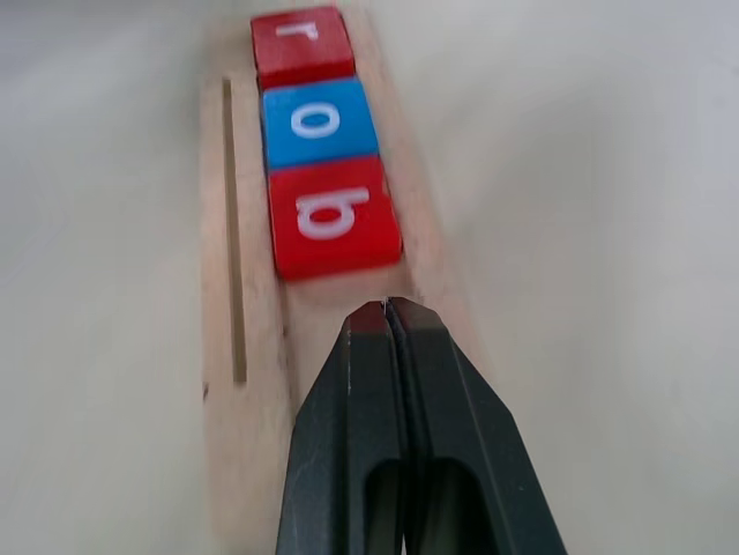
**Question:** Is the distance from the camera to the point at <214, 387> smaller than the distance from the camera to the point at <236, 209>? Answer yes or no.
**Answer:** yes

**Question:** Is the distance from the camera to the point at <328, 185> smaller than the distance from the camera to the point at <301, 46>? Answer yes or no.
**Answer:** yes

**Question:** Is the distance from the camera to the point at <221, 443> smaller than the distance from the camera to the point at <340, 148>? Answer yes or no.
**Answer:** yes

**Question:** The point at <468, 230> — depth? In inches, please. Round it. Tell me briefly.
**Answer:** Maybe 6 in.

**Question:** How far are the point at <236, 209> and the point at <468, 230> from each other? In inches, please. Round it. Tell me briefly.
**Answer:** 3 in

**Question:** I'd like to know the distance between the point at <221, 443> and the point at <301, 46>. In inches, please. Round it. Tell me briefly.
**Answer:** Close to 5 in.

